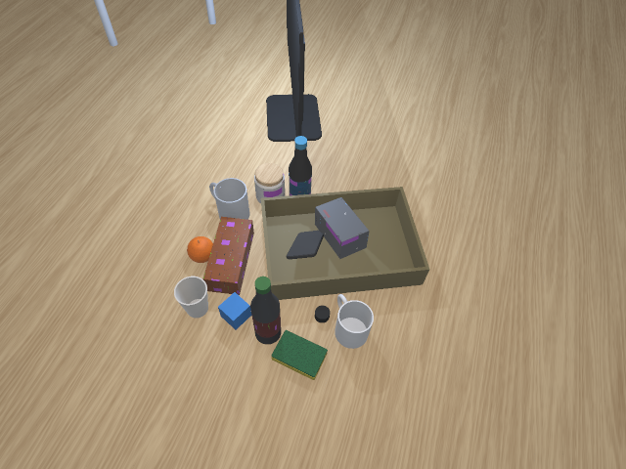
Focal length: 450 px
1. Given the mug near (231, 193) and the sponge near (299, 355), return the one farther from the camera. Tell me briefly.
Probably the mug.
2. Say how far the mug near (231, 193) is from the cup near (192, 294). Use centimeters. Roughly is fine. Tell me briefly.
Just about 30 centimetres.
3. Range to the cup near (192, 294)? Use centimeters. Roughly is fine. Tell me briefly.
Approximately 106 centimetres.
